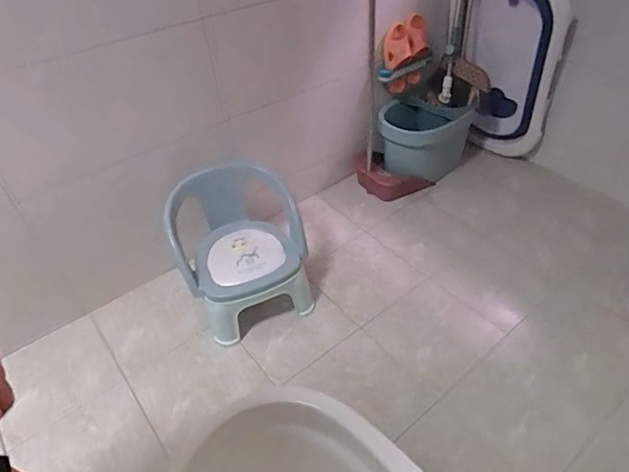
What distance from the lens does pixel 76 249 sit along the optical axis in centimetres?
139.6

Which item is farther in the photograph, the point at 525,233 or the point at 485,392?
the point at 525,233

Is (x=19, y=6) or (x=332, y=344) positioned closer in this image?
(x=19, y=6)

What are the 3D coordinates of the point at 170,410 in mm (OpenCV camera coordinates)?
(-372, 453, 1201)

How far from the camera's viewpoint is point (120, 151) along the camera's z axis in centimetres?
134.3

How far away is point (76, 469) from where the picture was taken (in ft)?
3.627

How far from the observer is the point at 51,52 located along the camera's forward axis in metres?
1.083

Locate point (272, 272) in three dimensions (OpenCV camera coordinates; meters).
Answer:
(-0.120, 0.105, 1.321)

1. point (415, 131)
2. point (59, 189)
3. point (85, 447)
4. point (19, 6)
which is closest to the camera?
point (19, 6)

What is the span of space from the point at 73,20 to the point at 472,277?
1316mm

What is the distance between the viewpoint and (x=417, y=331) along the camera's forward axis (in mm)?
1355

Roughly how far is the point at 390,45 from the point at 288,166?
608mm

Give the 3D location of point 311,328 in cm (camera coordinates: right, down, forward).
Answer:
(-0.8, 27.5, 135.7)

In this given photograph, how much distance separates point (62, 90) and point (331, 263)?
2.979 feet

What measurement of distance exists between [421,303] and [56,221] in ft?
3.636

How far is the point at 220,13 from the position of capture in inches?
50.60

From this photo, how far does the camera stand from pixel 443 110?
168.1 centimetres

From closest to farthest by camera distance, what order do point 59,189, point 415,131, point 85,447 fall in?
1. point 85,447
2. point 59,189
3. point 415,131

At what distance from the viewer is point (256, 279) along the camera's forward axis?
4.283 ft

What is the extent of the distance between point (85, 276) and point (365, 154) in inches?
41.66

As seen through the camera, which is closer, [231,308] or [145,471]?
[145,471]

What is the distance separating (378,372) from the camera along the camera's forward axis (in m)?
1.242

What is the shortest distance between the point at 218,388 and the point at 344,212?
2.641ft
